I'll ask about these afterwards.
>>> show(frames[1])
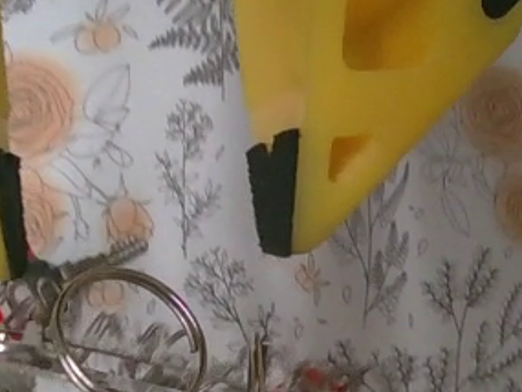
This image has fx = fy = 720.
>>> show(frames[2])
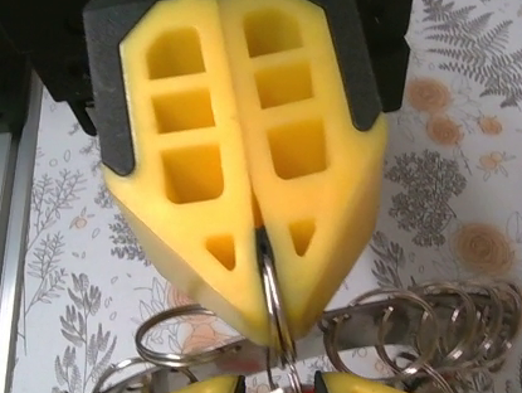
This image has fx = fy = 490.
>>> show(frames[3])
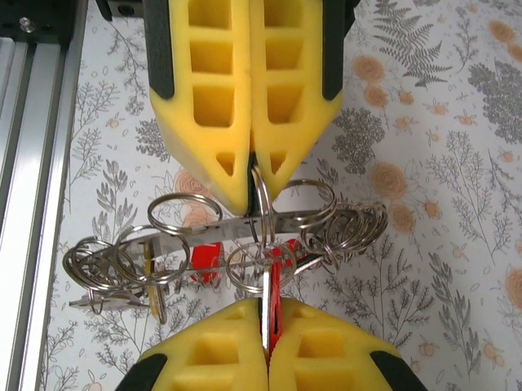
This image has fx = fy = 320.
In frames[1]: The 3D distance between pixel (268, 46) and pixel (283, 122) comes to 0.5 in.
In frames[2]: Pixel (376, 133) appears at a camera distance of 3.4 in.
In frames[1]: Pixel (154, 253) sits 10.3 in from the camera.
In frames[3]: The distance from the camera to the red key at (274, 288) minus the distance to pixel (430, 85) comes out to -12.4 in.
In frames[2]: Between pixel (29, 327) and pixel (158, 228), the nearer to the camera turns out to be pixel (158, 228).
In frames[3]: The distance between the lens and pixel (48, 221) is 10.4 in.
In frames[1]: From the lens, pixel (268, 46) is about 3.6 in away.
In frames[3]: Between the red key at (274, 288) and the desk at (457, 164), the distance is 14.0 in.
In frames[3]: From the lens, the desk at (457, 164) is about 14.0 in away.
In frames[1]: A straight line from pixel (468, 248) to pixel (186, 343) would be 4.7 in long.
